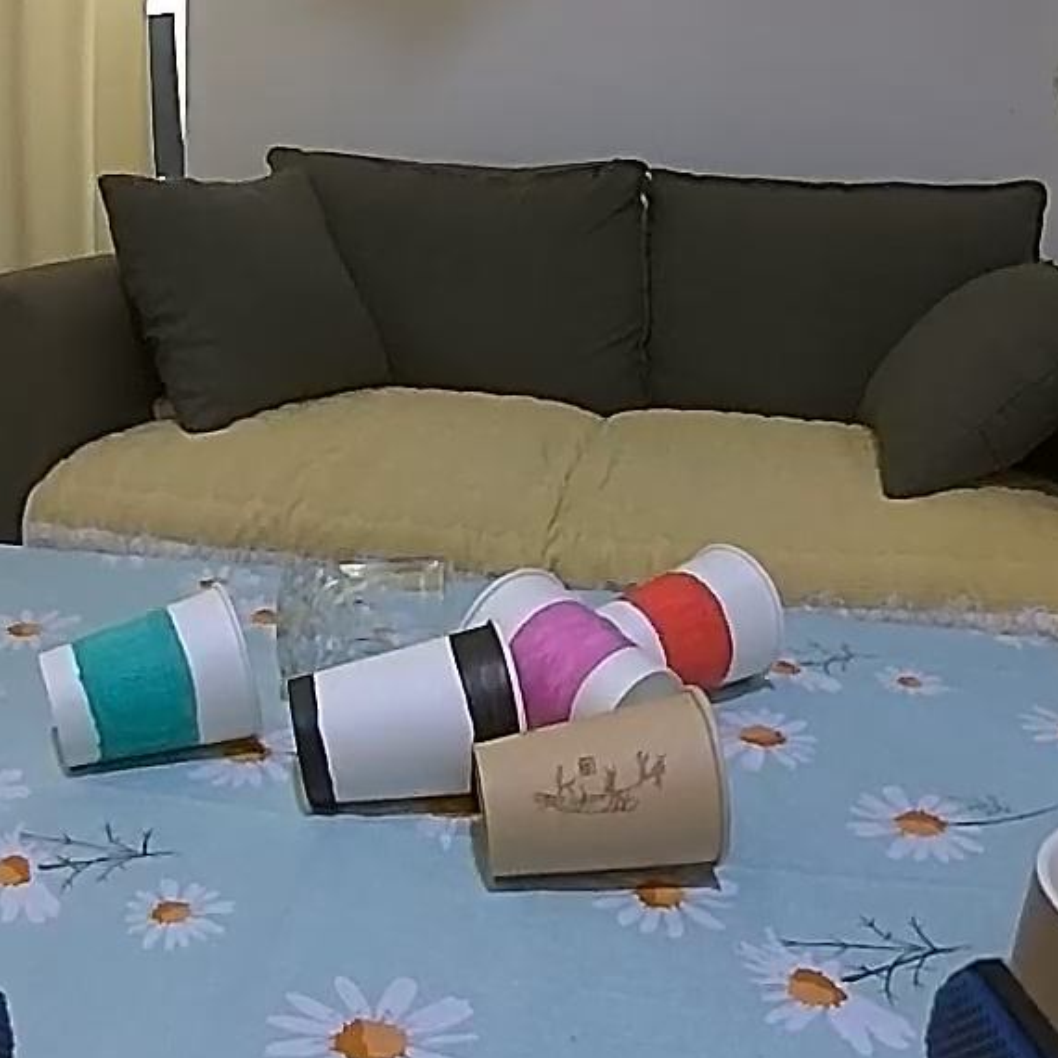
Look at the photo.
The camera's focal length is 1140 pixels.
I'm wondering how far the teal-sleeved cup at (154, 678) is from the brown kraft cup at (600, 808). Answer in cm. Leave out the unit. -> 20.9
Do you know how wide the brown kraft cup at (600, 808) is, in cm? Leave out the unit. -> 5.8
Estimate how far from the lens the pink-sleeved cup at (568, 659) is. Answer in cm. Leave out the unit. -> 50.5
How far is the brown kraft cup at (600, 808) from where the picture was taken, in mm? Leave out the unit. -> 408
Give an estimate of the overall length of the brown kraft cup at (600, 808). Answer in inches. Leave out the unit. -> 3.5
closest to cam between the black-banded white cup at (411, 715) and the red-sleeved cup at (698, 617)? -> black-banded white cup
